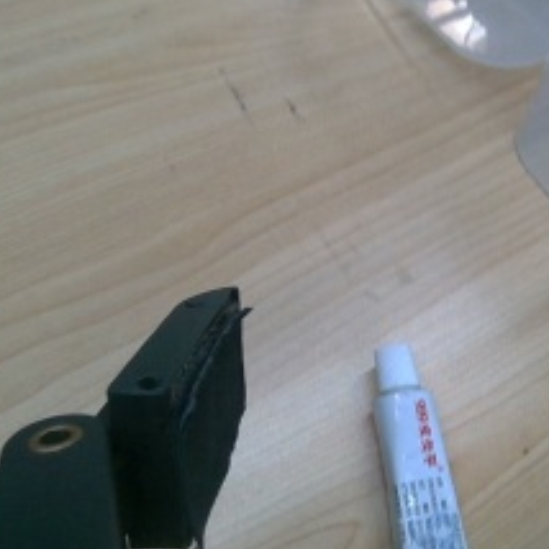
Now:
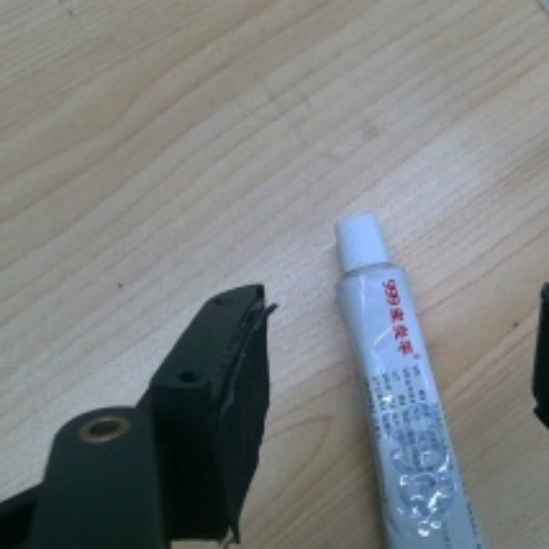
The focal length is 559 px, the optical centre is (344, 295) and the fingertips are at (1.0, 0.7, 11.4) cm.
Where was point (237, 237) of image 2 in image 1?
[287, 355]
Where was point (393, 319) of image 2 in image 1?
[422, 434]
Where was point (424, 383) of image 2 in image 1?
[446, 494]
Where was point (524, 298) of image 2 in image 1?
[533, 428]
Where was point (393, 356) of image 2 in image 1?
[419, 467]
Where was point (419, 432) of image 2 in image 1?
[440, 539]
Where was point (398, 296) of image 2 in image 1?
[427, 414]
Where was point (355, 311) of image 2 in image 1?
[388, 424]
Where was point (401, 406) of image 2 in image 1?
[425, 514]
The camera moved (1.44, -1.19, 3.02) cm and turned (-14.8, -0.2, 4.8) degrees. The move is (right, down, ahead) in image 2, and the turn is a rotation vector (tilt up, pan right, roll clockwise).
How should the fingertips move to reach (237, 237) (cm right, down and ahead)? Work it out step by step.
Same point in image 1: (287, 355)
Lens distortion: small
With the camera's turn undone = (287, 355) rotated by (14.8, 0.2, -4.8) degrees = (288, 214)
Shift in x = 288 − 237 = 51 px
Pixels from centre = 288 − 344 = -56 px
Depth = (focal length × move right − pixels from centre × move ahead) / shift = (559 × 1.44 − (-56) × 3.02) / 51 = (804.96 − (-169.12)) / 51 = 974.08 / 51 = 19.1 cm
Right of the camera = (x − centre x) × depth / focal length = (237 − 344) × 19.1 / 559 = -3.7 cm
Down from the camera = (y − centre y) × depth / focal length = (237 − 295) × 19.1 / 559 = -2.0 cm
Offset = (right, down, depth) − fingertips = (-3.7, -2.0, 19.1) − (1.0, 0.7, 11.4) = (-4.7, -2.7, 7.7) cm
Would the fingertips close on that exact spot? no
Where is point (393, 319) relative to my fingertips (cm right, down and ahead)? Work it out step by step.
Same point in image 1: (422, 434)
Lens distortion: small
With the camera's turn undone = (422, 434) rotated by (14.8, 0.2, -4.8) degrees = (427, 280)
Shift in y = 280 − 319 = -39 px
Pixels from centre = 280 − 295 = -15 px
Depth = (focal length × move down − pixels from centre × move ahead) / shift = (559 × (-1.19) − (-15) × 3.02) / (-39) = (-665.21 − (-45.3)) / (-39) = -619.91 / (-39) = 15.9 cm
Right of the camera = (x − centre x) × depth / focal length = (393 − 344) × 15.9 / 559 = 1.4 cm
Down from the camera = (y − centre y) × depth / focal length = (319 − 295) × 15.9 / 559 = 0.7 cm
Offset = (right, down, depth) − fingertips = (1.4, 0.7, 15.9) − (1.0, 0.7, 11.4) = (0.4, 0.0, 4.5) cm
Would the fingertips close on that exact spot? no
